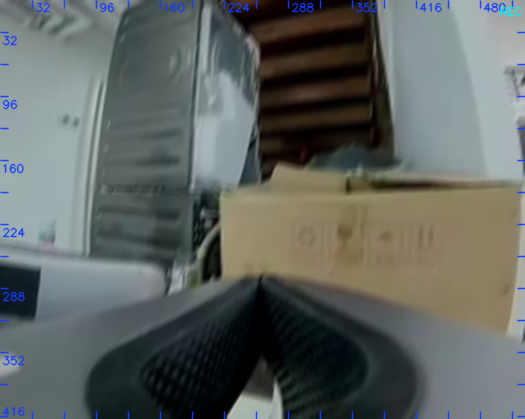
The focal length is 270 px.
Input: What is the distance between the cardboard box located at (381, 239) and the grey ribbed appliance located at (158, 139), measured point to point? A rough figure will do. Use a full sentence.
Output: The actual distance between the cardboard box located at (381, 239) and the grey ribbed appliance located at (158, 139) is close to 80 centimetres.
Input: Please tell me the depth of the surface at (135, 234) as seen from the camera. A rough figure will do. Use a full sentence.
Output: The range from the camera to the surface at (135, 234) is 96 centimetres.
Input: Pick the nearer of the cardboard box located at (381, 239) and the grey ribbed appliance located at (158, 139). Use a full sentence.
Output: Measured from the camera, the closer of the cardboard box located at (381, 239) and the grey ribbed appliance located at (158, 139) is the cardboard box.
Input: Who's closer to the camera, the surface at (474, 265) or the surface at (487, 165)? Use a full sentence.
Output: Between the surface at (474, 265) and the surface at (487, 165), the one closer to the camera is the surface at (474, 265).
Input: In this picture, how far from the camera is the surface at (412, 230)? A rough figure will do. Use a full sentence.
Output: The surface at (412, 230) lies at roughly 40 centimetres from the camera.
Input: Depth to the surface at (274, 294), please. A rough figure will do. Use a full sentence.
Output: The estimated depth of the surface at (274, 294) from the camera is 11 centimetres.
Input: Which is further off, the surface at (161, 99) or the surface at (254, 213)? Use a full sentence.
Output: Between the surface at (161, 99) and the surface at (254, 213), the greater distance from the camera belongs to the surface at (161, 99).
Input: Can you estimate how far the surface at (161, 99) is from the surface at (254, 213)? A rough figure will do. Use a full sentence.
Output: The Euclidean distance from the surface at (254, 213) to the surface at (161, 99) measures 67 centimetres.
